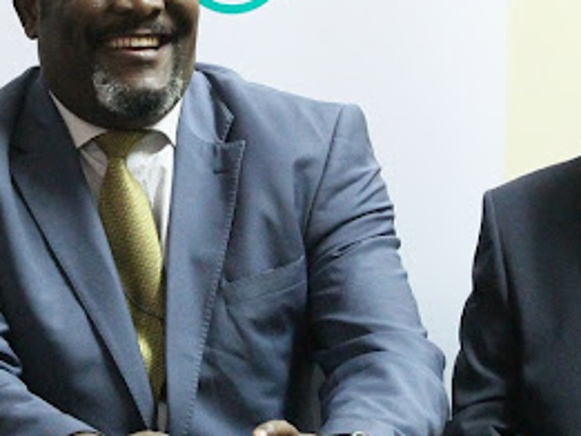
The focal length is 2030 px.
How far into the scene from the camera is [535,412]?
3760 mm

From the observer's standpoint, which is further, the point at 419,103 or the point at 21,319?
the point at 419,103

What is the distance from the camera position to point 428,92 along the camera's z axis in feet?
13.5

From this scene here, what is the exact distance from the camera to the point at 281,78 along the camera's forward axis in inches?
161

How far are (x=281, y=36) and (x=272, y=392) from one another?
866 millimetres

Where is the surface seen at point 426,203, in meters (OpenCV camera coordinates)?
(0.27, -0.03, 4.12)

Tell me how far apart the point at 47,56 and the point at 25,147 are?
23cm

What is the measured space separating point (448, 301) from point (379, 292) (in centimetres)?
60

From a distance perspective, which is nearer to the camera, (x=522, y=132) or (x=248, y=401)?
(x=248, y=401)

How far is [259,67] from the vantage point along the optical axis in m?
4.09

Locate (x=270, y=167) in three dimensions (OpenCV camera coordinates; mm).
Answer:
(-36, -90, 3643)

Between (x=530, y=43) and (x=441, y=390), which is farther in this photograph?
(x=530, y=43)

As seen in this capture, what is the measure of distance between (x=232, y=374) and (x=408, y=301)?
347 mm

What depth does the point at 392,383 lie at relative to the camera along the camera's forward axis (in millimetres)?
3352

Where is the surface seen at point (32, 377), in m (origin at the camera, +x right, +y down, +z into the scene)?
(-0.44, 0.27, 3.43)

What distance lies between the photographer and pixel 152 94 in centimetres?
363

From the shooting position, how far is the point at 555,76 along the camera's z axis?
15.7 feet

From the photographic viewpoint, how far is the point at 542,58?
478 centimetres

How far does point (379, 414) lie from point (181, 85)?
80 centimetres

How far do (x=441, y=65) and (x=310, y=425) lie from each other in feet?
2.89

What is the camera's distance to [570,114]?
481cm
